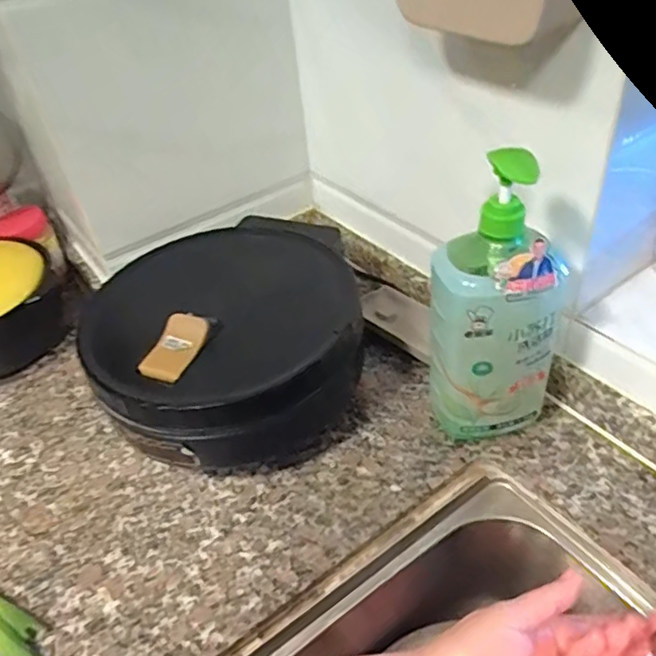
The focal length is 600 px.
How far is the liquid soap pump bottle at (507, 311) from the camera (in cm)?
54.2
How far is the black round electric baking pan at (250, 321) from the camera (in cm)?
65.8
